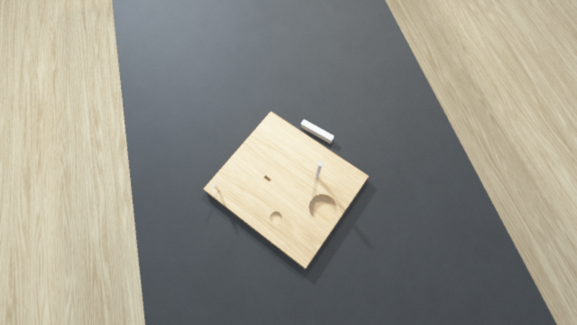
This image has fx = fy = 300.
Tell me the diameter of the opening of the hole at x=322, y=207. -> 47 millimetres
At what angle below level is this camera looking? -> 69°
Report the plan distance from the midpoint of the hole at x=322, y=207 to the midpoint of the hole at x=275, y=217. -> 80 millimetres
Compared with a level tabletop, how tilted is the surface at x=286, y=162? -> 0°
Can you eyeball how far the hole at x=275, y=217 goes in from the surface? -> 5 millimetres
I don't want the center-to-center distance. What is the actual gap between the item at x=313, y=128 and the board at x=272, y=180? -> 14 millimetres
